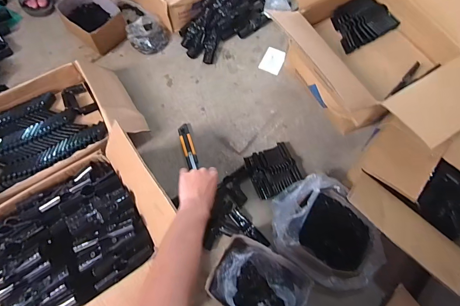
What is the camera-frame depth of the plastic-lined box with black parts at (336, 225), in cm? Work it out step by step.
Edges: (289, 186), (364, 287)
True span parallel to the image plane ≈ 30.6 cm
Span in pixels = √((364 - 289)² + (287 - 186)²) = 126 px
Focal length ≈ 320 px
Distance from the camera = focal length · true span / span in pixels = 320 · 30.6 / 126 = 77.7 cm
